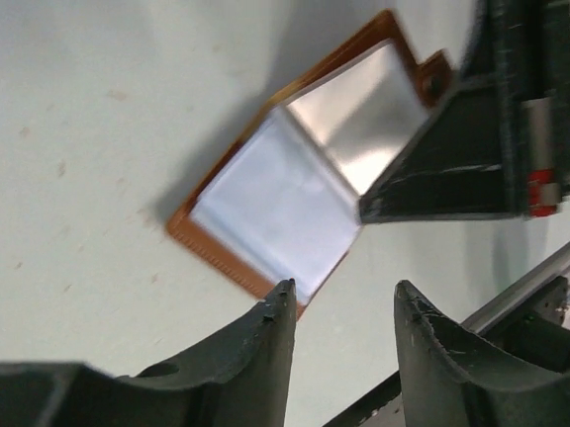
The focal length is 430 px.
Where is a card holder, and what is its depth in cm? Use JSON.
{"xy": [266, 217], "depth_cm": 23.2}
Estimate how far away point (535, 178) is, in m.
0.175
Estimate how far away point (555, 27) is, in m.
0.160
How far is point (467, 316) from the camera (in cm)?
39.5
